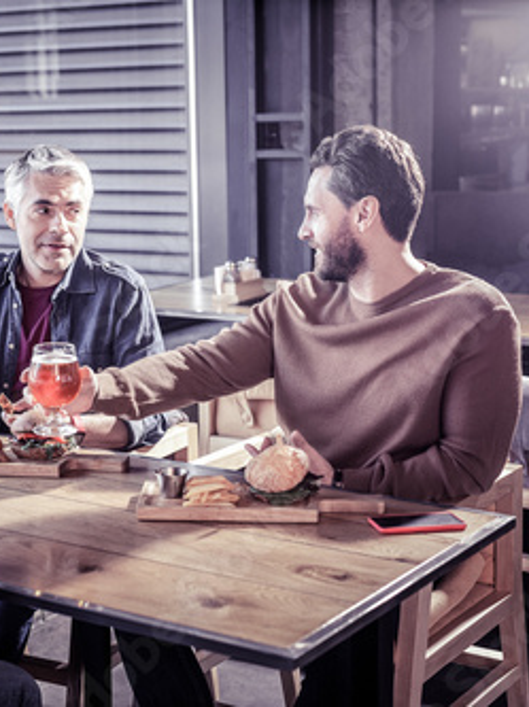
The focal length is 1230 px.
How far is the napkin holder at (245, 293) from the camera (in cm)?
452.7
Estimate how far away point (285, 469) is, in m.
2.04
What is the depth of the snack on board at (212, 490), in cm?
205.7
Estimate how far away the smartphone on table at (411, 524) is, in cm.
195.9
